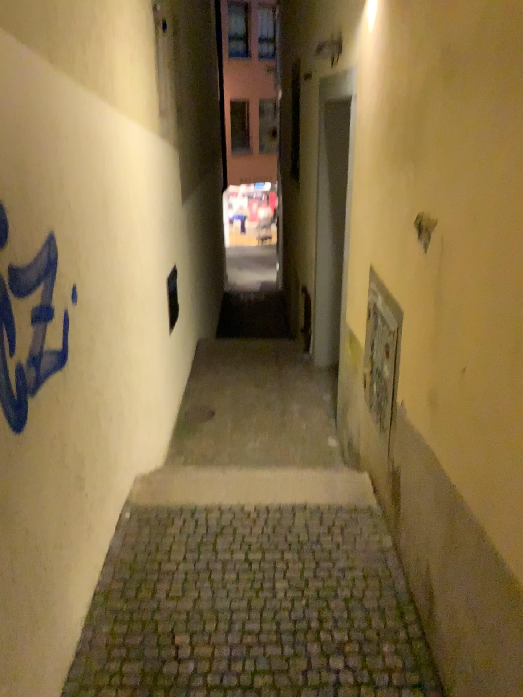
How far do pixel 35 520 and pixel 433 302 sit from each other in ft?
5.03

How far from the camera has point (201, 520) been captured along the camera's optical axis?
2.99 meters

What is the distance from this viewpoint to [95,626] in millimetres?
2305

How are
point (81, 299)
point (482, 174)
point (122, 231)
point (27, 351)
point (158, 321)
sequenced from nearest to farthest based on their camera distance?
point (482, 174), point (27, 351), point (81, 299), point (122, 231), point (158, 321)

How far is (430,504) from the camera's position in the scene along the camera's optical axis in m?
2.18

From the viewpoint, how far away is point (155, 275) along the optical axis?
4094 millimetres

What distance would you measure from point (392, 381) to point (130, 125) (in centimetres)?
211

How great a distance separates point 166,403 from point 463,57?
3.41 m

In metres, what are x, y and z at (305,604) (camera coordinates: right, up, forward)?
(0.18, -1.08, 2.38)

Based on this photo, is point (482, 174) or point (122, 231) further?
point (122, 231)

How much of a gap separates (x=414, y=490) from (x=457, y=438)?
24.7 inches

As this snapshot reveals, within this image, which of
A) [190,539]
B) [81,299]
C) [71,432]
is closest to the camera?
[71,432]

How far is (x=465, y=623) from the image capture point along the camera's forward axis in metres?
1.80

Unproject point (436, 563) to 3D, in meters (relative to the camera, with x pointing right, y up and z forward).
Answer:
(0.64, -0.81, 2.12)

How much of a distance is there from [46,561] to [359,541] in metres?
1.46

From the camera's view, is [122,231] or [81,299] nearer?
[81,299]

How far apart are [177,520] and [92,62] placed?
2215 mm

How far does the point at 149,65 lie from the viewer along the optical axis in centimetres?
384

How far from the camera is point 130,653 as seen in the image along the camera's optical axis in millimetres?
2176

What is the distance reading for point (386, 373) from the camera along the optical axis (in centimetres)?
288

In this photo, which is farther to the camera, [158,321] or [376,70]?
[158,321]

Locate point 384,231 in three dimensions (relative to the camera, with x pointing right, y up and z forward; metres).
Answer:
(0.63, 0.56, 2.95)

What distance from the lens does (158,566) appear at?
2604 millimetres
